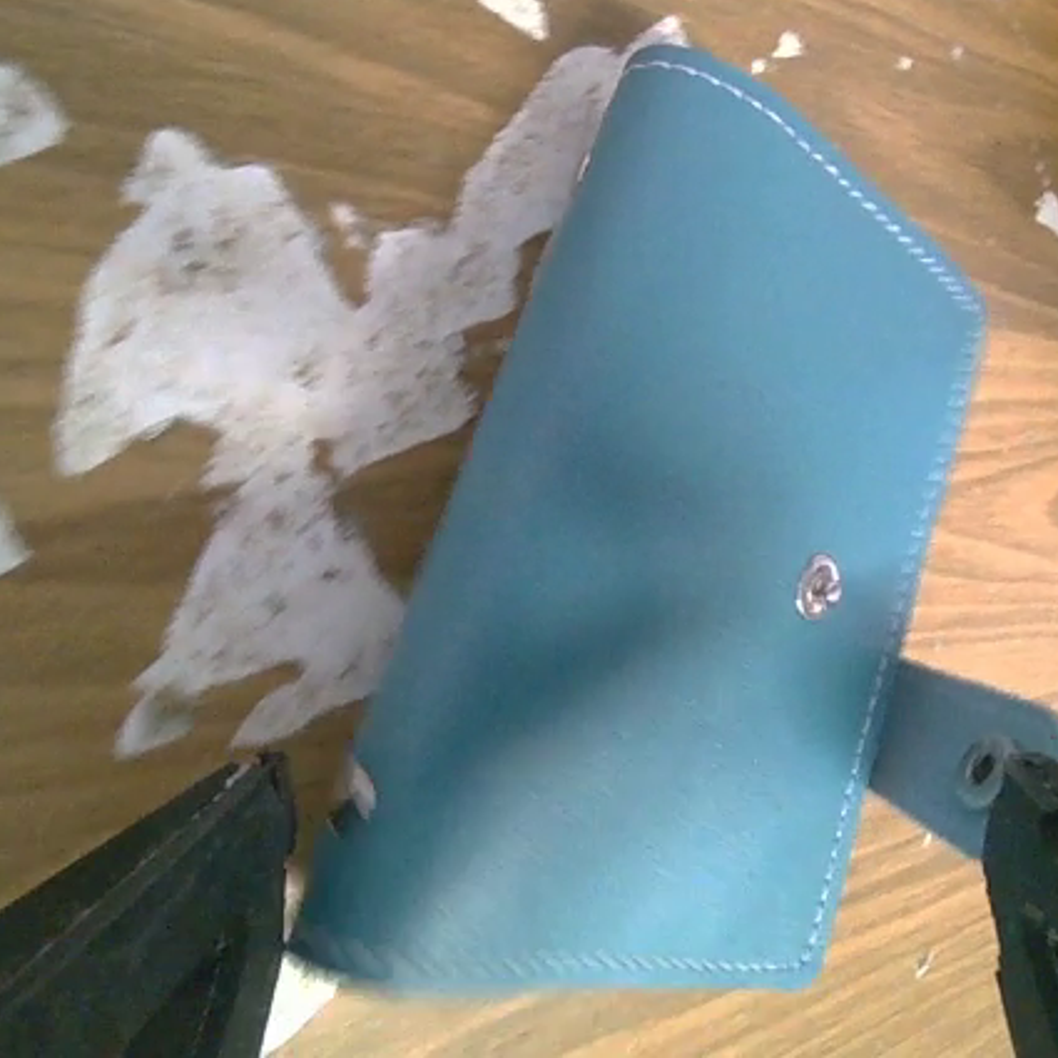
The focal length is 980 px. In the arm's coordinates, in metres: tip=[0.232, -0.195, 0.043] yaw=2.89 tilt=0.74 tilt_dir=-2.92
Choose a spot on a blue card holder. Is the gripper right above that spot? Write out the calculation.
Blue card holder: pixel (618, 740)
Where the gripper would land: (565, 779)
Gap right in the picture ≈ 0.007 m
Gap up in the picture ≈ 0.003 m
Picture right, in the arm's axes = (cos(yaw), sin(yaw)) = (cos(2.89), sin(2.89)) = (-0.969, 0.249)
Picture up, in the arm's axes = (-sin(yaw), cos(yaw)) = (-0.249, -0.969)
Move = gap right × picture right + gap up × picture up = 0.007 × (-0.969, 0.249) + 0.003 × (-0.249, -0.969) = (-0.008, -0.001) m
Target = tip + move = (0.232, -0.195) + (-0.008, -0.001) = (0.224, -0.196) m
Length of the move = √((-0.008)² + (-0.001)²) = 0.008 m
Lined up (within 0.02 m)? 0.008 < 0.02, so yes
